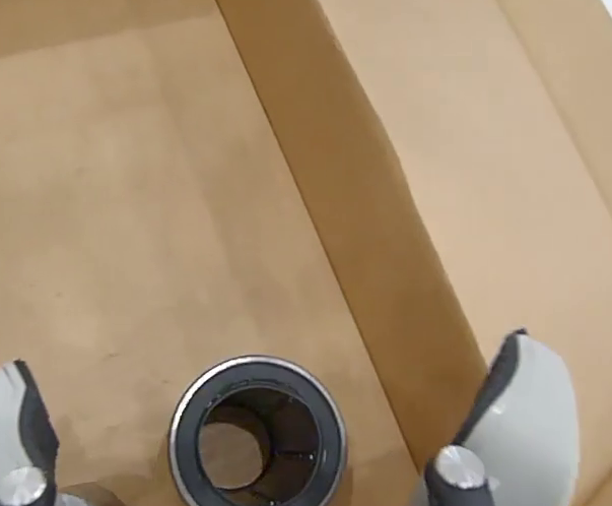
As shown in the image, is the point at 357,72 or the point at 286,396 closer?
the point at 286,396

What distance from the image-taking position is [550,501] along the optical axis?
8.2 cm

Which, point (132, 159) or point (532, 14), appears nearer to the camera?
point (132, 159)

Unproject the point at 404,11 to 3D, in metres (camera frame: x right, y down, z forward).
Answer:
(0.042, -0.106, 0.240)

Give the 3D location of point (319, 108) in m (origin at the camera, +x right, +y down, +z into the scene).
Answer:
(0.004, -0.058, 0.213)

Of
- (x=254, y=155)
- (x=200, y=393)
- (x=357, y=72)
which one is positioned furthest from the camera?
(x=254, y=155)

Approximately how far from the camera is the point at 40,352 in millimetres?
184

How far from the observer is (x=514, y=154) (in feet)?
0.810

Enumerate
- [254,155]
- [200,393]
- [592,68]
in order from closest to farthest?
1. [200,393]
2. [254,155]
3. [592,68]

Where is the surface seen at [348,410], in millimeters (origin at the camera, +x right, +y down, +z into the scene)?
(17, 69, 207)

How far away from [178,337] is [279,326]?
0.146ft

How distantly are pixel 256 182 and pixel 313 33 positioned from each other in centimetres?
6.6

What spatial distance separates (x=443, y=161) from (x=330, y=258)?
0.064 metres

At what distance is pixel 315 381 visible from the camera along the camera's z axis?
13.9 cm

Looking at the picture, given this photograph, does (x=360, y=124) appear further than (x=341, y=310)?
No

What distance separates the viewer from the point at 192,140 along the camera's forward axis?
23.6 centimetres

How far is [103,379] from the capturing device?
18.6 cm

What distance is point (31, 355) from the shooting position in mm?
183

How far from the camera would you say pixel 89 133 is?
8.83 inches

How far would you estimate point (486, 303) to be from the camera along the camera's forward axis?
6.78 inches

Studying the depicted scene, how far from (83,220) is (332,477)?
152mm

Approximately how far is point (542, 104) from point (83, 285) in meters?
0.282

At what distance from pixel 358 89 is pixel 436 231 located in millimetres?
59
